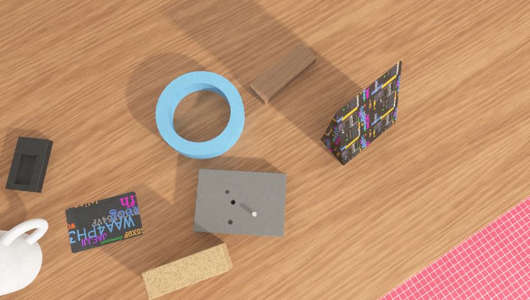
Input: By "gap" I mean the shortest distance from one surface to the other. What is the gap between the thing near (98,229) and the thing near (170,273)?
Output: About 4 centimetres.
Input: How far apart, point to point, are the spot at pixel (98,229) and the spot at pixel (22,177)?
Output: About 12 centimetres.
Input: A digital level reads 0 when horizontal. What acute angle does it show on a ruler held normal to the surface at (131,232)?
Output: About 90°.
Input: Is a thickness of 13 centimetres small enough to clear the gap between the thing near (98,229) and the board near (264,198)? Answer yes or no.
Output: No.
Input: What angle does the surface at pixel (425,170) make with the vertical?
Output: About 90°.
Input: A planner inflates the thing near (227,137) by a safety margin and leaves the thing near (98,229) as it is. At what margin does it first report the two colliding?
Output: About 7 centimetres.
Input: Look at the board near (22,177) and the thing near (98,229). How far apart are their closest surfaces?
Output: About 4 centimetres.
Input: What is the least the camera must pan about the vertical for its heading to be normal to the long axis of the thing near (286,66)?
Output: About 42°.
